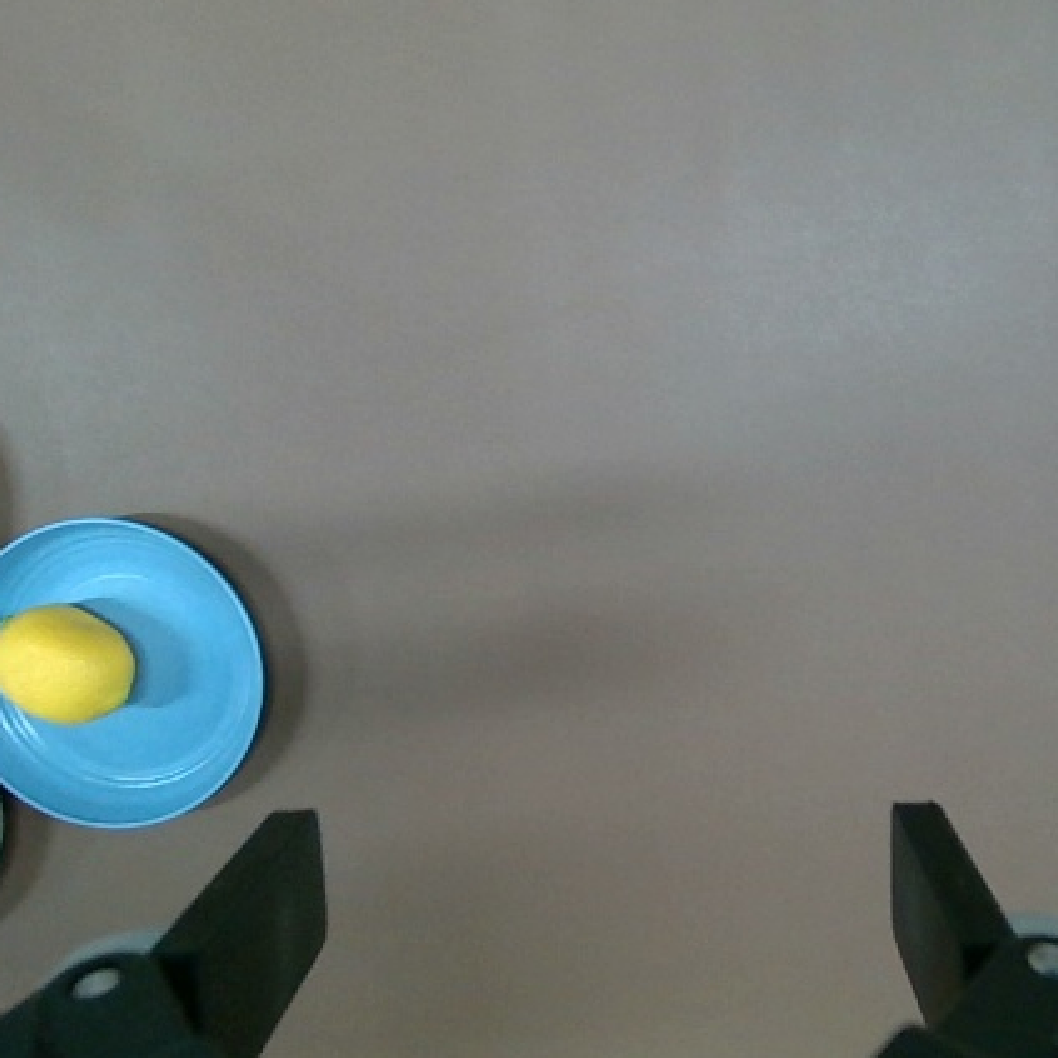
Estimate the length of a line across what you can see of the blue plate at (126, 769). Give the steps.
True size: about 19.5 cm
Edges: (105, 518), (105, 826)
Size in the image = 826 - 518 = 308 px
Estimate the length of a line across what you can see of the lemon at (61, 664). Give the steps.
True size: about 6.7 cm
Edges: (61, 606), (61, 721)
Size in the image = 721 - 606 = 115 px
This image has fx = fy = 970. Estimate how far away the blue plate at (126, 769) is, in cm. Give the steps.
Distance = focal length * true size / size in the image = 970 * 19.5 / 308 = 61.4 cm
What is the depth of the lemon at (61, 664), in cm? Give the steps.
Distance = focal length * true size / size in the image = 970 * 6.7 / 115 = 56.5 cm
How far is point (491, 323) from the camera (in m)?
0.588
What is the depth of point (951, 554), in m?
0.596
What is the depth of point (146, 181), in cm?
58.5
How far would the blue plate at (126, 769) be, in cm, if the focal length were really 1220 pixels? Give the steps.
Distance = focal length * true size / size in the image = 1220 * 19.5 / 308 = 77.2 cm
